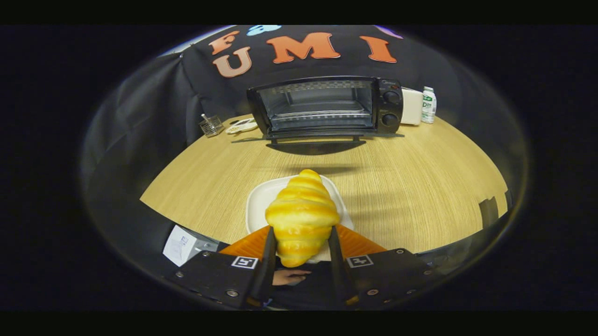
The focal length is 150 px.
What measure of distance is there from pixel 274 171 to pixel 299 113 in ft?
0.643

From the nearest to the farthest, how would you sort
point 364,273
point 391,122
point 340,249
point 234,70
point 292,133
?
point 364,273, point 340,249, point 391,122, point 292,133, point 234,70

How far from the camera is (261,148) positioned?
0.401 m

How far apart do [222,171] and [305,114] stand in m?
0.285

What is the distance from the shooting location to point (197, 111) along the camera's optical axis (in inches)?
36.28

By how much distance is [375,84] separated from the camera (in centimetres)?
23.1

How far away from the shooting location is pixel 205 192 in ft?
1.084

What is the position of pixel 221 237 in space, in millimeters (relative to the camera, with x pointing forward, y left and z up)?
(225, 145, -130)

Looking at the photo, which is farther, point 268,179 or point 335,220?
point 268,179

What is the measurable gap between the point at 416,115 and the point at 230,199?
1.829ft

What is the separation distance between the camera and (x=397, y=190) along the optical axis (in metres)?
0.221

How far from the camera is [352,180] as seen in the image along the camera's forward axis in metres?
0.259

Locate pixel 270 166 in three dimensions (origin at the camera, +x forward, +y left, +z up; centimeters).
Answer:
(33.7, 7.2, 1.9)

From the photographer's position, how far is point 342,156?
1.005 ft

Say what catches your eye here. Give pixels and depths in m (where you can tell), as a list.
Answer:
- paper slip [180,244]
- small wire holder [211,125]
- white plate [259,200]
- golden croissant [302,214]: 0.115 m
- black toaster oven [327,105]
- small bottle [428,105]

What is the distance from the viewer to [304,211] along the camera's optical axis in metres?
0.117

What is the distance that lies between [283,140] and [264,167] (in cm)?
11.6

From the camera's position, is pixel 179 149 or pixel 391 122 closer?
pixel 391 122
